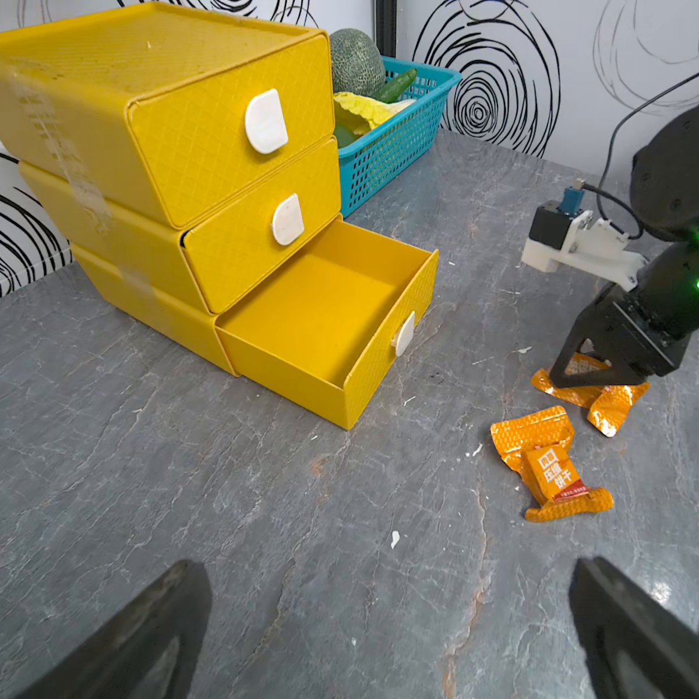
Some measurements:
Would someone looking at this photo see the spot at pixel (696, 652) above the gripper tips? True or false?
False.
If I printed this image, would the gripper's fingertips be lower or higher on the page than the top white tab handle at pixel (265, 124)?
In the image, the gripper's fingertips appear lower than the top white tab handle at pixel (265, 124).
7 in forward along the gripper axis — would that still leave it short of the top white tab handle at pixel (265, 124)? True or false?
True
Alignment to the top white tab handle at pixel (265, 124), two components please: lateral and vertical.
Correction is 3.5 in left and 3.9 in up.
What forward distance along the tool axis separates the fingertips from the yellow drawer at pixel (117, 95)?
It's 7.6 in.
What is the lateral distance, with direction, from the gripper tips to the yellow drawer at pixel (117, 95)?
My estimate is 5.9 in left.
